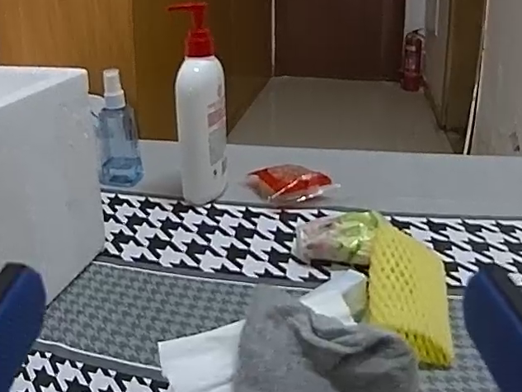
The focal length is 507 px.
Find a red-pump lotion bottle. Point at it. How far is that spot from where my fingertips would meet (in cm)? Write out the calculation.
Where the fingertips would meet: pixel (257, 261), depth ≈ 12.9 cm
Red-pump lotion bottle: pixel (201, 131), depth ≈ 48.7 cm
Ahead = object depth - fingertip depth = 48.7 - 12.9 = 35.8 cm
Right of the fingertips ≈ -5.0 cm
Down from the fingertips ≈ -2.8 cm
Total distance = √(ahead² + right² + down²) = √(35.8² + (-5.0)² + (-2.8)²) = 36.3 cm
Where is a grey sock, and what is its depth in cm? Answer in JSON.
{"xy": [319, 375], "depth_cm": 23.1}
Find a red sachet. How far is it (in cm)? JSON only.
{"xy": [290, 182], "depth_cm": 50.2}
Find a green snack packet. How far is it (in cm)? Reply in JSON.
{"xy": [335, 234], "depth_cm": 39.7}
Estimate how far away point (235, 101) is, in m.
3.01
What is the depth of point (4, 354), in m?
0.08
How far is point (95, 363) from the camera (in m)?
0.29
